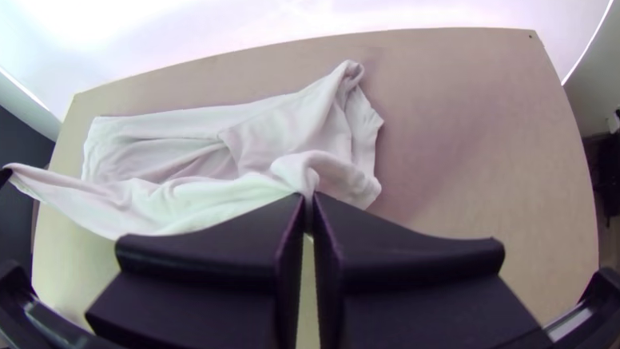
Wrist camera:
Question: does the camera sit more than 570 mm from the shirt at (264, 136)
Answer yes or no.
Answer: no

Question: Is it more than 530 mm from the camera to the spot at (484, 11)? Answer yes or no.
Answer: no

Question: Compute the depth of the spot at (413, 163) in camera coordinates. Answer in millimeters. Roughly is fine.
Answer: 311 mm

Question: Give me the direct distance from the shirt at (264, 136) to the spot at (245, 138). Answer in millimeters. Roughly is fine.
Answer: 27 mm

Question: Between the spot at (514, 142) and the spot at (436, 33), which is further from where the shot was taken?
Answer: the spot at (436, 33)

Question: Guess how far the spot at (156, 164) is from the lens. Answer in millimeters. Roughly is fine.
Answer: 395 mm

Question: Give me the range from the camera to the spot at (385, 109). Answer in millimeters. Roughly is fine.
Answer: 341 mm

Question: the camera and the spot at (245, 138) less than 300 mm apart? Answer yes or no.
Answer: no

